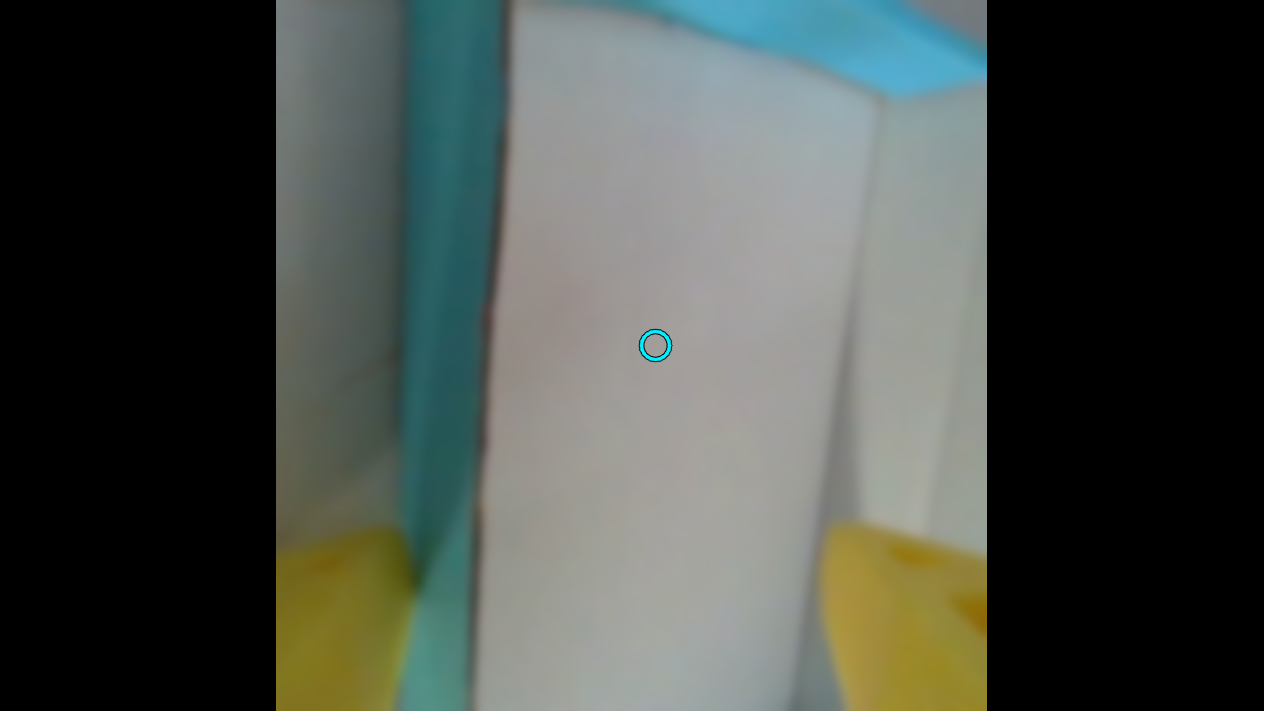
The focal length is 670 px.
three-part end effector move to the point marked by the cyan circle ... right 0.8 cm / up 0.9 cm / forward 4.6 cm
